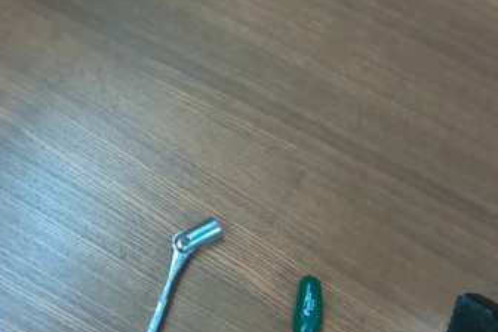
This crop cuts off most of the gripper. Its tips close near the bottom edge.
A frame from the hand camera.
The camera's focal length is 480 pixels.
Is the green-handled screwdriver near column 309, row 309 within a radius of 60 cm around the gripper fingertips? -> yes
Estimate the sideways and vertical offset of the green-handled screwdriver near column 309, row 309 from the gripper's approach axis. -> right 5.7 cm; down 17.2 cm
